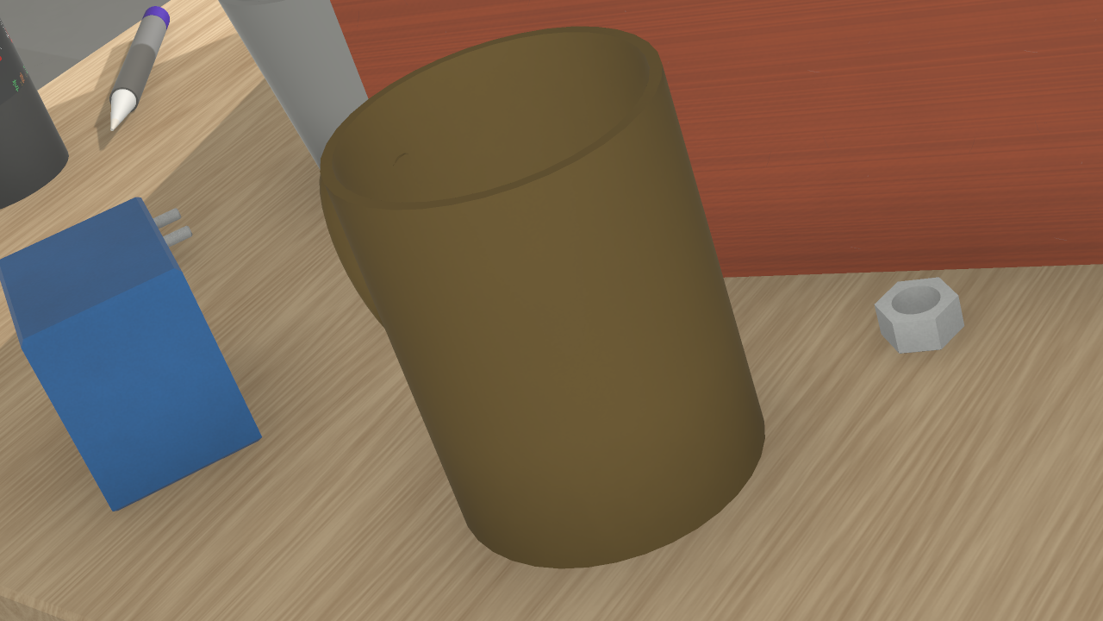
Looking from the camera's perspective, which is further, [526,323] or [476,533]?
[476,533]

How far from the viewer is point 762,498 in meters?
0.42

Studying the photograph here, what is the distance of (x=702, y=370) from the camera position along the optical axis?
404 millimetres

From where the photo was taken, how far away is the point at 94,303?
472mm

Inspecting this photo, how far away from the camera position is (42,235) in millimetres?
681

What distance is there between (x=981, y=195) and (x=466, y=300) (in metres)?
0.16

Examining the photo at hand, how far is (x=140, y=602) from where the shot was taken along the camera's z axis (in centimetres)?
45.9

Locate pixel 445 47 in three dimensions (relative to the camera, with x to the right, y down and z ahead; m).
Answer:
(-0.031, -0.076, 0.494)

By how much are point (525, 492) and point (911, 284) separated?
12.5cm

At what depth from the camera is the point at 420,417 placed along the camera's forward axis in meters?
0.49

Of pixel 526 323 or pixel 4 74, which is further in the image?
pixel 4 74

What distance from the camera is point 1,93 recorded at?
70.2 cm

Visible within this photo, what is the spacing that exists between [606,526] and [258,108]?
37.1 centimetres

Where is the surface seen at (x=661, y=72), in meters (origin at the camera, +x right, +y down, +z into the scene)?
(0.025, -0.054, 0.386)

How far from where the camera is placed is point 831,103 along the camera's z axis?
45.9 centimetres

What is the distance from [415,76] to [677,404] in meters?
0.11

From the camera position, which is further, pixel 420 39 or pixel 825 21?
pixel 420 39

